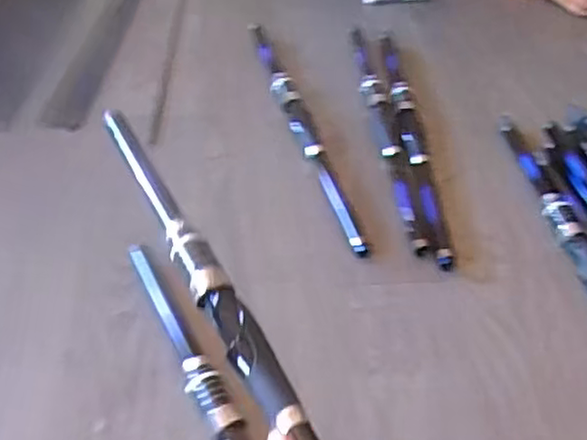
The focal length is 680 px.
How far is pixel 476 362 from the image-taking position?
0.64 metres

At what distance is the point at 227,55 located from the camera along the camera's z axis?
1042 millimetres

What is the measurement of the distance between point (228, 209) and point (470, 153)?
33.7 centimetres

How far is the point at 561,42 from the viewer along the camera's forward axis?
46.61 inches

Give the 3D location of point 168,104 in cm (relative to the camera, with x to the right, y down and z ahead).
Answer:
(-16.9, -15.7, 92.4)

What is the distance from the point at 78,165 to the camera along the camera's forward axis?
2.637 feet

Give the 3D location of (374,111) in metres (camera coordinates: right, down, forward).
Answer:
(0.111, -0.148, 0.920)

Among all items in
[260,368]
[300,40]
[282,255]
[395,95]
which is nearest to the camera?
[260,368]

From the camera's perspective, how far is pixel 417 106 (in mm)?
936

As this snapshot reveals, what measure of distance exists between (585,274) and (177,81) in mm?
602

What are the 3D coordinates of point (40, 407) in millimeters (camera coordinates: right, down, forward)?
(-208, 155, 564)

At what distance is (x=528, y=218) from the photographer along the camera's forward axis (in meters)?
0.79

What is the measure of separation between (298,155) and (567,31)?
0.66m

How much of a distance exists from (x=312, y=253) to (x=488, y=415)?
24.1 centimetres

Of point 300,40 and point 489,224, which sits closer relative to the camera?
point 489,224

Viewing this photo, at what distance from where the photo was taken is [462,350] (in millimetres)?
649

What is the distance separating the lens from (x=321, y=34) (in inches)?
42.51

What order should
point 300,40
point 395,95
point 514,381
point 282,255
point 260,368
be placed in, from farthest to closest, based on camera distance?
point 300,40
point 395,95
point 282,255
point 514,381
point 260,368

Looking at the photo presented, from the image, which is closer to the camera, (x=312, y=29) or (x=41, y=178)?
(x=41, y=178)

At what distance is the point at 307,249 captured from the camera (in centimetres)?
72.4

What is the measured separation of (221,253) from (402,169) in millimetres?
262

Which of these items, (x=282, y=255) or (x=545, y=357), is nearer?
(x=545, y=357)

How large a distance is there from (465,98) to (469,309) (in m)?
0.42
